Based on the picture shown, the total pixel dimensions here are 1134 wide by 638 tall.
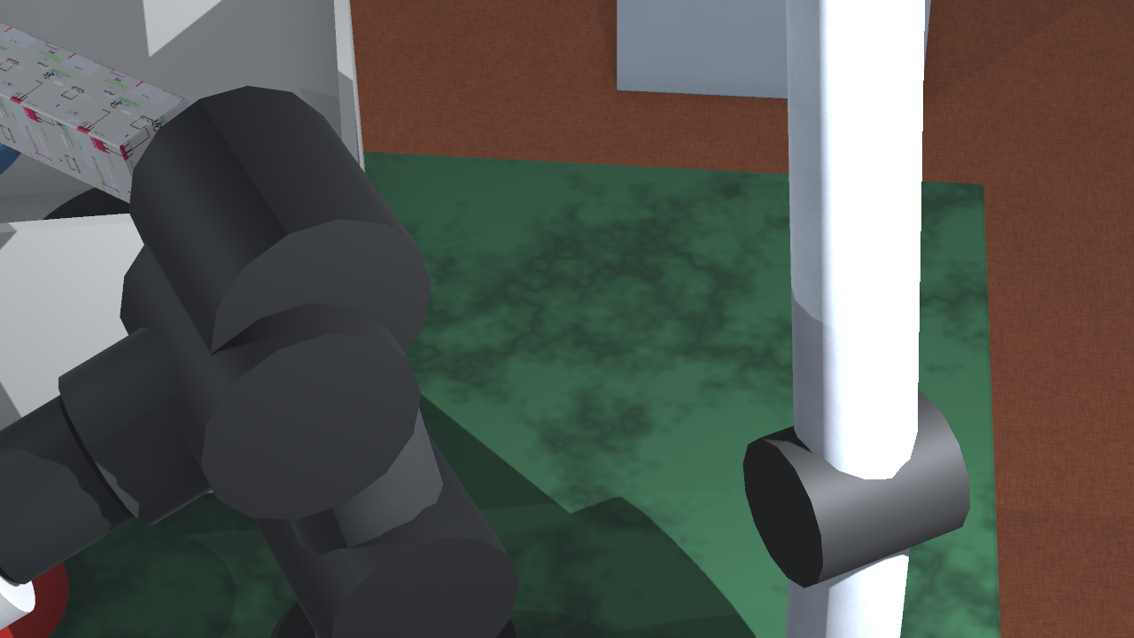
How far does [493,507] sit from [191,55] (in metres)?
0.326

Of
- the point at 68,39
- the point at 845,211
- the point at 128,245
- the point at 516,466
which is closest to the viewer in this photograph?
the point at 845,211

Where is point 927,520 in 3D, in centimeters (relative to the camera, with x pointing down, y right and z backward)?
(7.7, 13.7, -90.8)

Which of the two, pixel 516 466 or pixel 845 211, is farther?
pixel 516 466

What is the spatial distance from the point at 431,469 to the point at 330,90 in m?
0.418

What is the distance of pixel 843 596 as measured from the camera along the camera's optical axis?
93.3 cm

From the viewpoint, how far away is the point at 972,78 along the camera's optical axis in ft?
9.372

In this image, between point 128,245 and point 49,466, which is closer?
point 49,466

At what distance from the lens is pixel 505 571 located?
0.980m

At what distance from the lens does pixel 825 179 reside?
2.707 feet

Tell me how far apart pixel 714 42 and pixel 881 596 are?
6.232 feet

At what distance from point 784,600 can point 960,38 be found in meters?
1.911

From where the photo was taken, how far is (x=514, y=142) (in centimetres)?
277.3

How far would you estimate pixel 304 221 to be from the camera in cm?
82.9

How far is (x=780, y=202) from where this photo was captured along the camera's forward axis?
1343 mm

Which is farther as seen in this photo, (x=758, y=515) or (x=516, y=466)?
(x=516, y=466)

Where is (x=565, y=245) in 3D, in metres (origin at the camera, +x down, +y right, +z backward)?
(-0.040, -0.001, -1.316)

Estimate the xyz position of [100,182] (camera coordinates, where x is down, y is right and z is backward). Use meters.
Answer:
(-0.064, -0.219, -1.121)

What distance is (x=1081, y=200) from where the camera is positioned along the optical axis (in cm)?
267.1

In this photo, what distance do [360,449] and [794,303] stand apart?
0.550 feet

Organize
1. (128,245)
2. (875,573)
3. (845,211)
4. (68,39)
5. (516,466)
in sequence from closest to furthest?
(845,211) → (875,573) → (128,245) → (516,466) → (68,39)

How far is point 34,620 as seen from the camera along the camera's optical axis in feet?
3.568

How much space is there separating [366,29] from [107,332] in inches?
74.60
